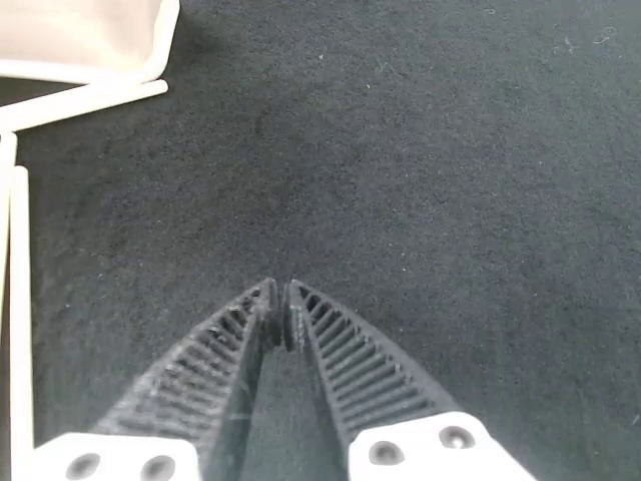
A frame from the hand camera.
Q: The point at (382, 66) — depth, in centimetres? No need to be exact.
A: It's 23 centimetres away.
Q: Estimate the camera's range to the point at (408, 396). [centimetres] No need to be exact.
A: Looks like 9 centimetres.
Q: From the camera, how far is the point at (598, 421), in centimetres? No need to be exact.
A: The camera is 17 centimetres from the point at (598, 421).
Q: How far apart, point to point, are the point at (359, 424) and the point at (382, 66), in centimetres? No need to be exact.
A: About 19 centimetres.
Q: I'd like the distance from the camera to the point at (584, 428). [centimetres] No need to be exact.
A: About 17 centimetres.
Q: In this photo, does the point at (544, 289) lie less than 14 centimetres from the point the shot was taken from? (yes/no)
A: no
